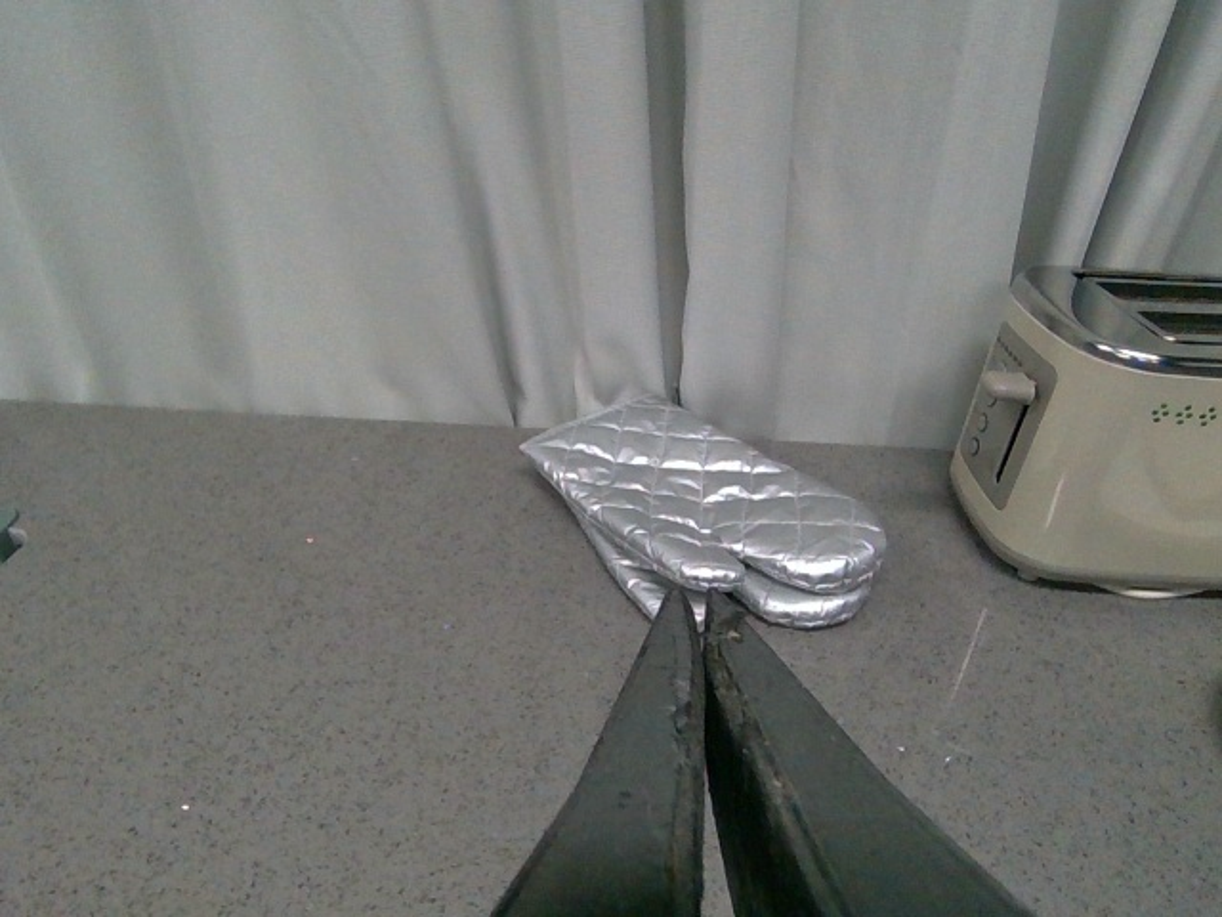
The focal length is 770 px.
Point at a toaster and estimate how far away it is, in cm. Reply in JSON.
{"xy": [1089, 449], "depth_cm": 46.6}
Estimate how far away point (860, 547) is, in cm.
48.6
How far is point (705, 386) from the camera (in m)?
0.659
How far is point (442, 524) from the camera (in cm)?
57.6
